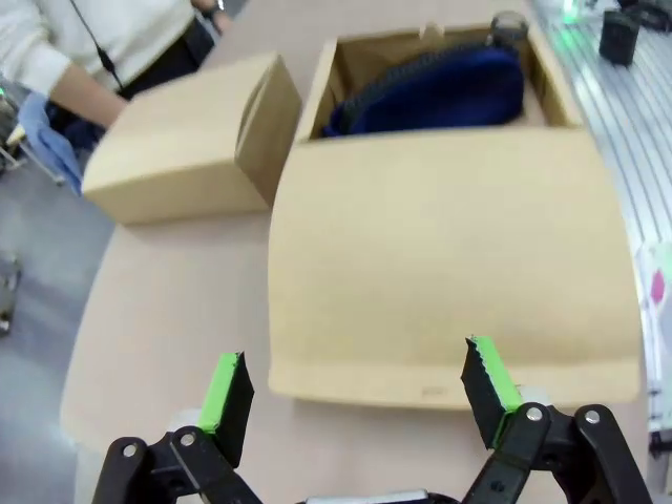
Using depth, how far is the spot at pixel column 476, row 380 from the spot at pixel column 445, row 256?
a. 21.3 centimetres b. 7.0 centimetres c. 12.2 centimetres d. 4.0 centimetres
c. 12.2 centimetres
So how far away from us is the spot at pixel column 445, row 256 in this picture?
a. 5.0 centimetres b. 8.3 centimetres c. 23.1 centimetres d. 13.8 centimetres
c. 23.1 centimetres
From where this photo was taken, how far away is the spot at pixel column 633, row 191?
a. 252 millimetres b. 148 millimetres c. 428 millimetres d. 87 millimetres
c. 428 millimetres
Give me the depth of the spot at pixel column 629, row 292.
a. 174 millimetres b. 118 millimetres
a. 174 millimetres
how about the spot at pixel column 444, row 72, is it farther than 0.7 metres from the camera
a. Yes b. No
b. No
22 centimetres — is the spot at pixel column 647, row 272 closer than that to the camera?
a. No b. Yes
a. No
